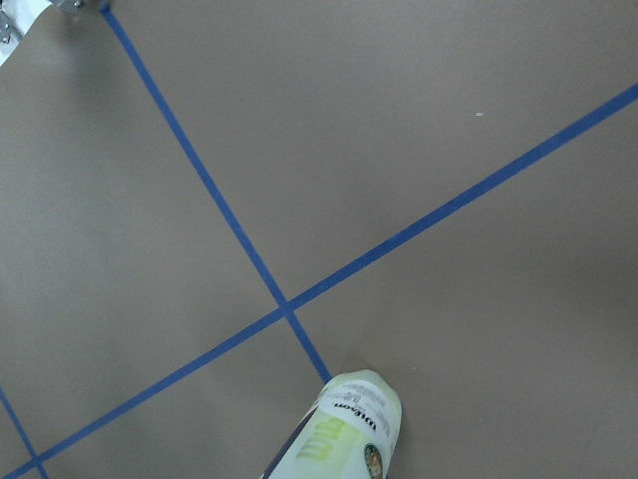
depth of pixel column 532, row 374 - 38 cm.
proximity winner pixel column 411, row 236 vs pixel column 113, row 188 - Pixel column 411, row 236.
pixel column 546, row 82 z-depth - 35 cm.
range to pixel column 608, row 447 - 37 cm.
